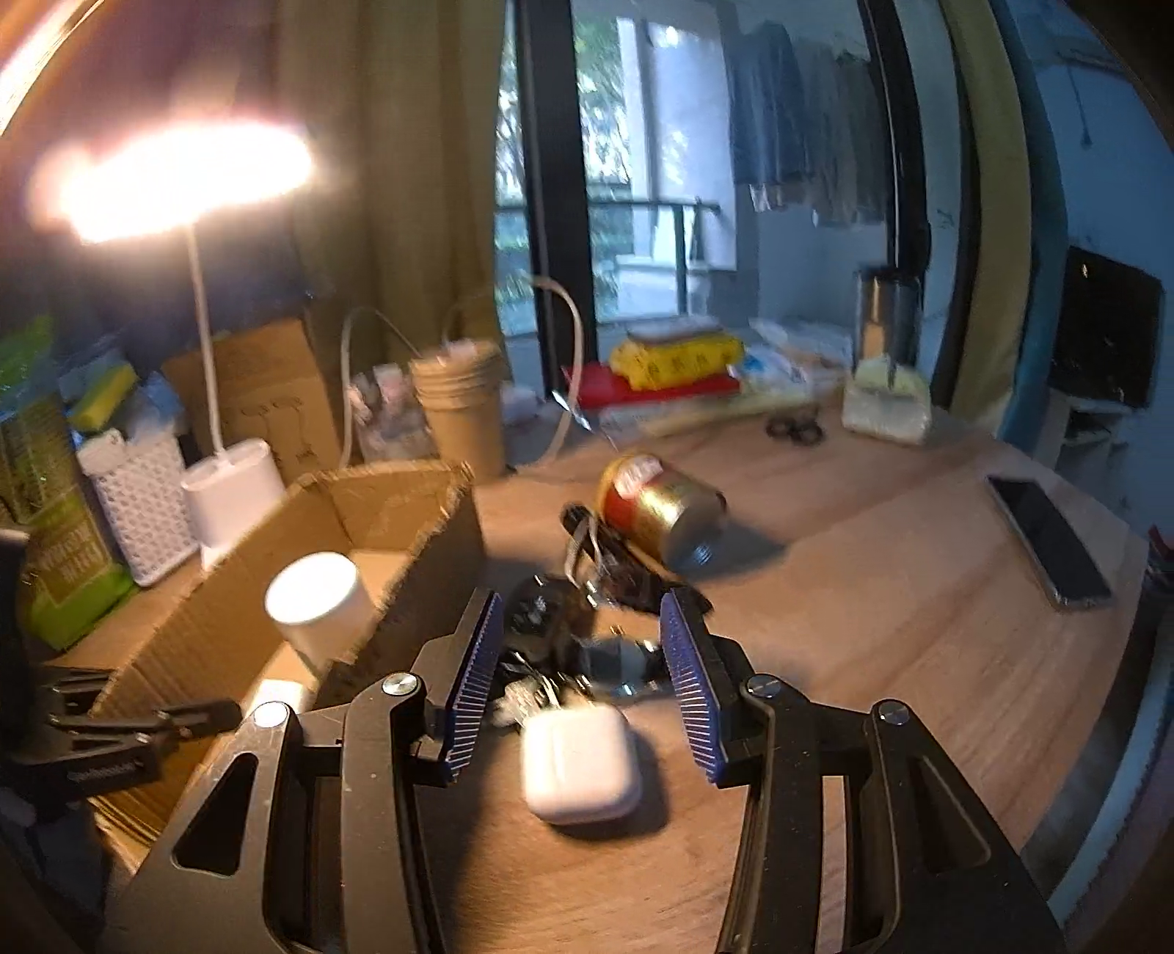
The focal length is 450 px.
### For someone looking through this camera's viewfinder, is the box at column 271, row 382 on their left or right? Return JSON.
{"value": "left"}

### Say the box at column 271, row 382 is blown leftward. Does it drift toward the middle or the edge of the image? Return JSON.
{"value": "the edge"}

